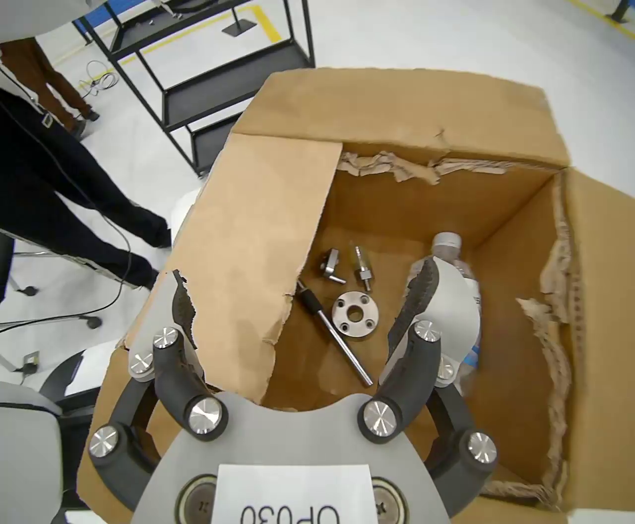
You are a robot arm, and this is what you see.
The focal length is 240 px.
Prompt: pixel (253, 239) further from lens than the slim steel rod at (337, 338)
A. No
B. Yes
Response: A. No

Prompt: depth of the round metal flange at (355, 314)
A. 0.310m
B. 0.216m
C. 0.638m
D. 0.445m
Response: A. 0.310m

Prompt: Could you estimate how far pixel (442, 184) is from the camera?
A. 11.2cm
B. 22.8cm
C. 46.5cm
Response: B. 22.8cm

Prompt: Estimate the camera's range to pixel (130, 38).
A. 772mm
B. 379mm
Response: A. 772mm

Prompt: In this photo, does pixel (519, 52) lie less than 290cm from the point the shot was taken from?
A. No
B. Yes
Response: B. Yes

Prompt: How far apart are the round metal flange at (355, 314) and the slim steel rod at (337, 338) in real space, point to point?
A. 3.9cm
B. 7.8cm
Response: A. 3.9cm

